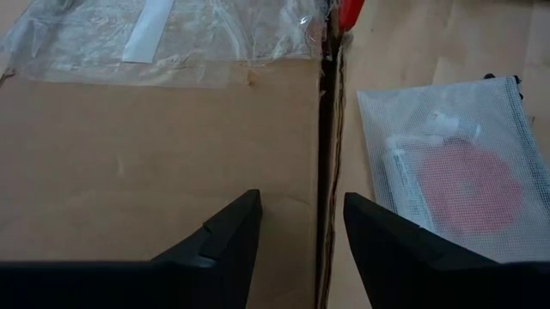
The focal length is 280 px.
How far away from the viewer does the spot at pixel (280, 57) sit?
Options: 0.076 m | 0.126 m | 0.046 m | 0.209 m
0.126 m
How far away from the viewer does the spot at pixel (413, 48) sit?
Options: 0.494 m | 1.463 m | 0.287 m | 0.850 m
0.494 m
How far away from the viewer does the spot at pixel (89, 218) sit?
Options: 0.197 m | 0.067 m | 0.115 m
0.115 m
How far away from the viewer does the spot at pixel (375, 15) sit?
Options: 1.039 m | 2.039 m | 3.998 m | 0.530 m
0.530 m
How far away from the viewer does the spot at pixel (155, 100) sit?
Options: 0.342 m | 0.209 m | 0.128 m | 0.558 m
0.128 m
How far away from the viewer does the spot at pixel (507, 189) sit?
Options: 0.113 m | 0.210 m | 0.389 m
0.389 m
